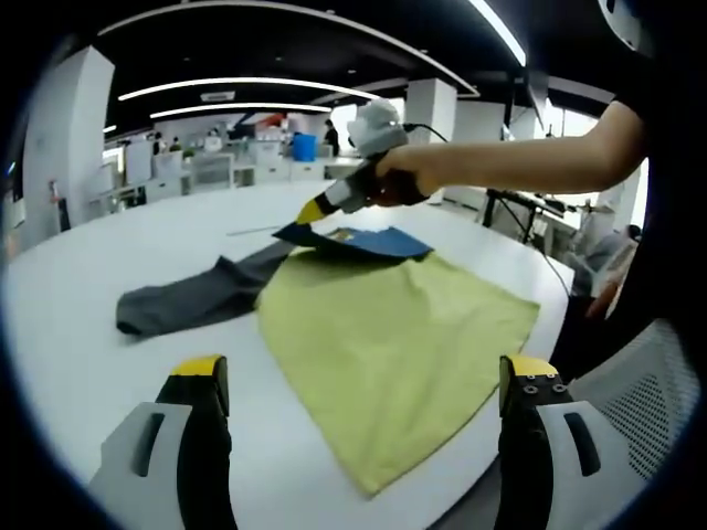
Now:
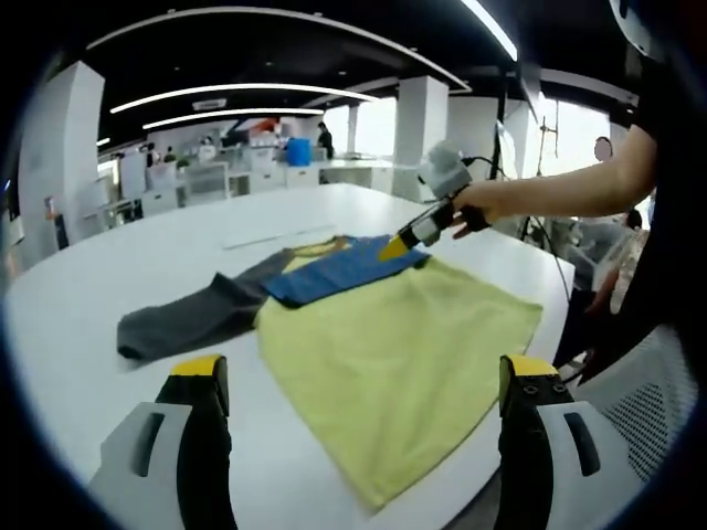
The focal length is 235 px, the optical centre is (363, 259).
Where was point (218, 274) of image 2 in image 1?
[221, 257]
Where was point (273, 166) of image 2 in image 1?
[279, 160]
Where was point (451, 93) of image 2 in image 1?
[459, 97]
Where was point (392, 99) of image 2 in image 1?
[400, 100]
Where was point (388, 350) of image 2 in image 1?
[386, 337]
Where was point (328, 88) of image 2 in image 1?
[337, 86]
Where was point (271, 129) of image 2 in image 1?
[278, 124]
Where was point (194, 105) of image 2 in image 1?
[203, 96]
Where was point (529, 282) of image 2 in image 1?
[528, 282]
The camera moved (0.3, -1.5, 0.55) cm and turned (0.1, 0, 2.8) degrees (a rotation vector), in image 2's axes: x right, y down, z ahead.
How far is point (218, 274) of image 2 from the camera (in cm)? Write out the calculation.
In image 1: (221, 257)
Lens distortion: too large to triangulate
Estimated depth ≈ 32.4 cm
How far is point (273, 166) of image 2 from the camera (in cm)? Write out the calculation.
In image 1: (279, 160)
Lens distortion: too large to triangulate
Estimated depth ≈ 220.7 cm
